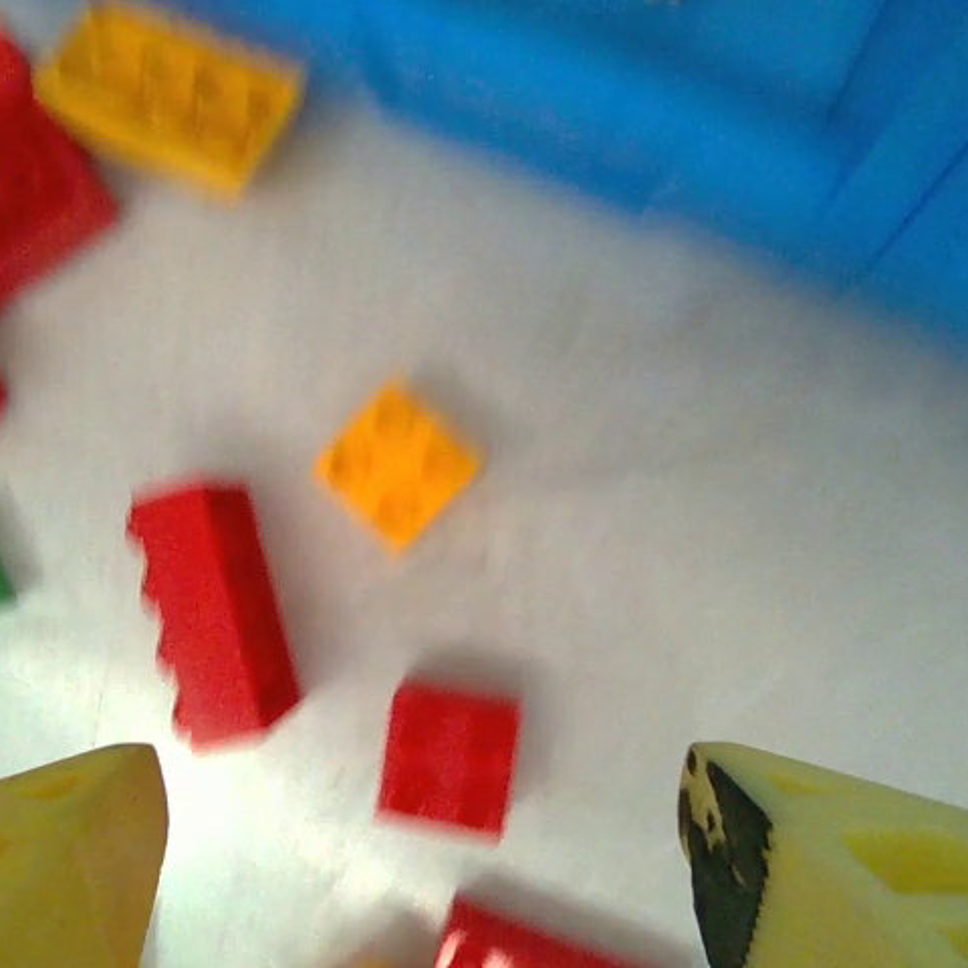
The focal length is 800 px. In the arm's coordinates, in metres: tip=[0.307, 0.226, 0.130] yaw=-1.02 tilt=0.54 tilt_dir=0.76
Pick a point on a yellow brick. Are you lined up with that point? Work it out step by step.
Yellow brick: pixel (168, 95)
Where the gripper would land: (472, 648)
Offset right in the picture ≈ -0.075 m
Offset up in the picture ≈ 0.143 m
Picture right, in the arm's axes = (cos(yaw), sin(yaw)) = (cos(-1.02), sin(-1.02)) = (0.523, -0.852)
Picture up, in the arm's axes = (-sin(yaw), cos(yaw)) = (0.852, 0.523)
Move = offset right · picture right + offset up · picture up = -0.075 · (0.523, -0.852) + 0.143 · (0.852, 0.523) = (0.083, 0.139) m
New position = tip + move = (0.307, 0.226) + (0.083, 0.139) = (0.390, 0.365) m
Length of the move = √(0.083² + 0.139²) = 0.162 m
Lined up (within 0.02 m)? 0.162 ≥ 0.02, so no
